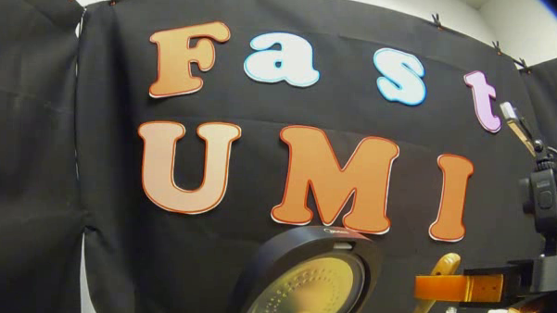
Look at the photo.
Please report the distance between the lens and the open dark round rice cooker at column 309, row 295. Use cm. Return JSON.
Answer: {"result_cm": 37.5}
What's the distance from my viewpoint to the spot at pixel column 101, row 123? Use cm. Return JSON.
Answer: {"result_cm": 90.1}
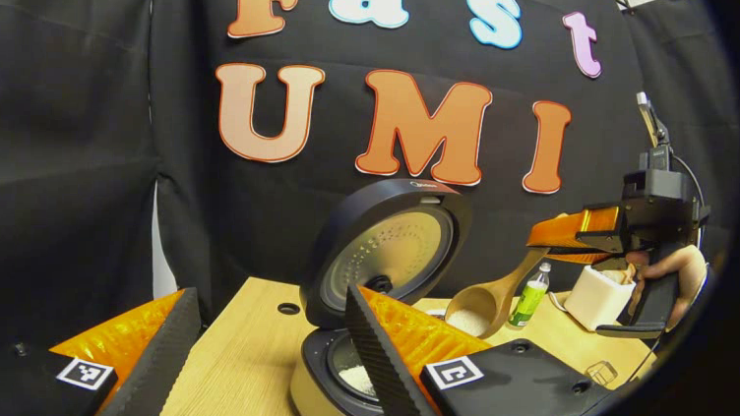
Please report the distance between the lens and the wooden spoon at column 481, row 306. Use cm. Return JSON.
Answer: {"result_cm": 37.5}
What's the distance from my viewpoint to the spot at pixel column 203, row 185? Use cm. Return JSON.
Answer: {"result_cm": 95.4}
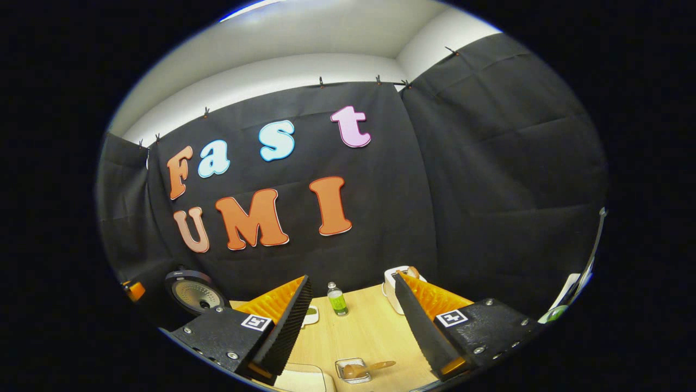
Please report the distance between the lens and the green bottle at column 337, row 299. Use cm. Return JSON.
Answer: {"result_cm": 58.2}
What's the distance from my viewpoint to the small dish at column 311, row 317? Use cm. Return JSON.
Answer: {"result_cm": 60.2}
